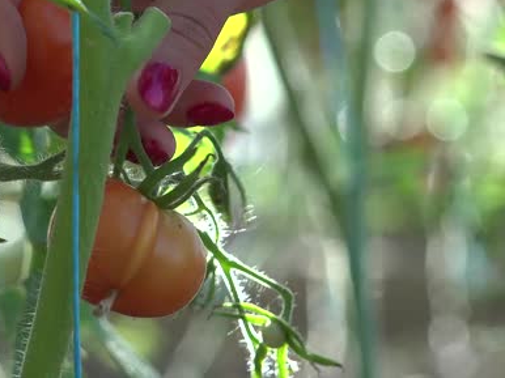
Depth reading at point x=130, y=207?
58.8 centimeters

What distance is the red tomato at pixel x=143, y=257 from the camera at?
59.2 centimeters

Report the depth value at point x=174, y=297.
60.2 centimeters

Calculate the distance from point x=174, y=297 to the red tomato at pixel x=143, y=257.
1.8 centimeters

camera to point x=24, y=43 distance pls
57.2 centimeters

